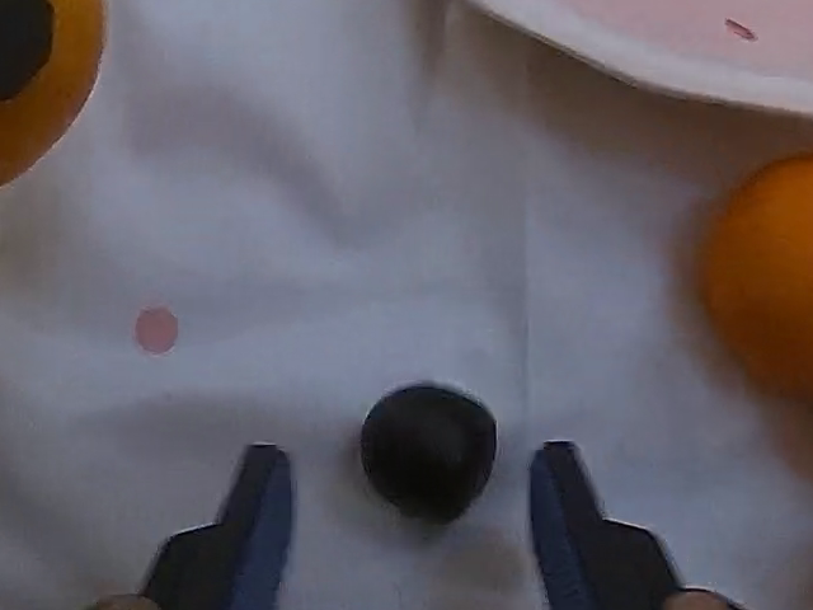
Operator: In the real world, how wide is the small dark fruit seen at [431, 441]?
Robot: 2.3 centimetres.
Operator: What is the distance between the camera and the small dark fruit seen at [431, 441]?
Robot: 12.7 centimetres.
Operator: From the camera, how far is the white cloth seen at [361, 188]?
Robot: 16.3 centimetres.
